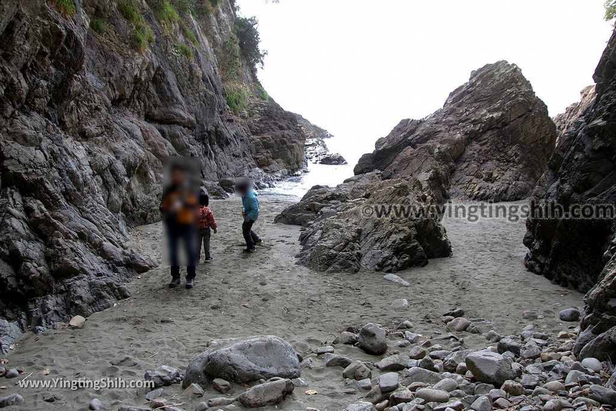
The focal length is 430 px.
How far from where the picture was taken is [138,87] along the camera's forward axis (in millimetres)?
14117

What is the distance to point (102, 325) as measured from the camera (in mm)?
5168

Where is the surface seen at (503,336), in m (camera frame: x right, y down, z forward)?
(2.18, 1.46, 4.74)

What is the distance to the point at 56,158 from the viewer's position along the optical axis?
7.09m

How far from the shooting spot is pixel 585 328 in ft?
13.3

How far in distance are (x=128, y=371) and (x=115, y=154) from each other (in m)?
7.21

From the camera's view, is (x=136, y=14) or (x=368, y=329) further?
(x=136, y=14)

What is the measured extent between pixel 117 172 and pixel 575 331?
8.90 meters

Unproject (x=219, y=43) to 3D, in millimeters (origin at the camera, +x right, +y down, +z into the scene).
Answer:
(-5936, -10846, 28500)

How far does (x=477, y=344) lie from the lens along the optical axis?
4609mm

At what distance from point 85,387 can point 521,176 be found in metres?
18.6

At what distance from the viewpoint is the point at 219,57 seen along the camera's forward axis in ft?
94.4

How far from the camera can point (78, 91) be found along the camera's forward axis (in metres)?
8.81

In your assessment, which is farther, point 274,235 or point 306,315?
point 274,235

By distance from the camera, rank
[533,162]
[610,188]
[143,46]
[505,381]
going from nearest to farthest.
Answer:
1. [505,381]
2. [610,188]
3. [143,46]
4. [533,162]

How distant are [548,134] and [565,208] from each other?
15.1 metres

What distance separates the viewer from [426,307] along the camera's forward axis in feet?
19.7

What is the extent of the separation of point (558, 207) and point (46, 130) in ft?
27.8

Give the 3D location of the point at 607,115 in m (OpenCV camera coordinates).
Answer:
(4.26, -1.28, 6.07)

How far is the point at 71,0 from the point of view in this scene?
796 cm

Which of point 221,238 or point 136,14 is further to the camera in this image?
point 136,14

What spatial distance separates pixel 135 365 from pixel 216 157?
1822cm

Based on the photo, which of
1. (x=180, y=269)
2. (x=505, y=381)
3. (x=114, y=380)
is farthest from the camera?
(x=180, y=269)
